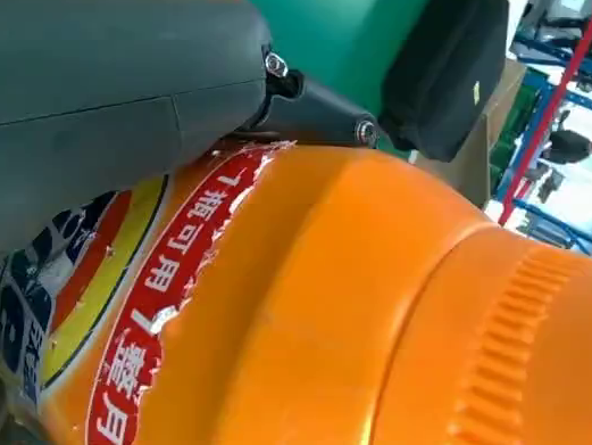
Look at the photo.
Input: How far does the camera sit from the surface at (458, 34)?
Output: 61.8 cm.
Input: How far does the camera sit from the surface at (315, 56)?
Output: 50.9 cm.
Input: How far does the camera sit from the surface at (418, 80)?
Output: 63.0 cm.
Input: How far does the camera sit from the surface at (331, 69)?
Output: 54.9 cm.
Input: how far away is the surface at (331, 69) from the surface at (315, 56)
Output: Somewhere around 4.5 cm.
